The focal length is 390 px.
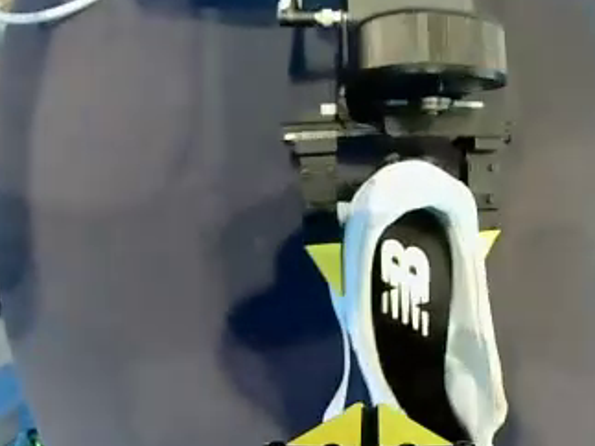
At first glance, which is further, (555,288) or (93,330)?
(93,330)

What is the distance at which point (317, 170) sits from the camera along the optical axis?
0.215m

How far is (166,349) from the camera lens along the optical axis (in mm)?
277

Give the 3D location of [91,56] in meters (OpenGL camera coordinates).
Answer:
(-0.195, 0.153, -0.296)

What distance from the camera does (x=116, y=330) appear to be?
0.924 ft

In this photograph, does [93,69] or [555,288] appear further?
[93,69]

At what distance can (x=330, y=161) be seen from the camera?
214 mm

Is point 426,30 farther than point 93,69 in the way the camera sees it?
No

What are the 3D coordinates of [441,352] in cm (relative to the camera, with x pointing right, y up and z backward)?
(8.8, -8.0, -21.8)

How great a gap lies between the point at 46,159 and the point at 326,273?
0.273 metres

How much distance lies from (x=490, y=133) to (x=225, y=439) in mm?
290

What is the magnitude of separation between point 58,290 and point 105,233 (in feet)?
0.239

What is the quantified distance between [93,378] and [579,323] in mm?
416

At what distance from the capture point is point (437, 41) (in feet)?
0.420

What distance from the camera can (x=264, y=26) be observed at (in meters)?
0.283

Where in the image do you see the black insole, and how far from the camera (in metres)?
(406, 306), 0.224 metres

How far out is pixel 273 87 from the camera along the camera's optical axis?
279 mm

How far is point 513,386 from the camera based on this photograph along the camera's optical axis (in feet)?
0.829
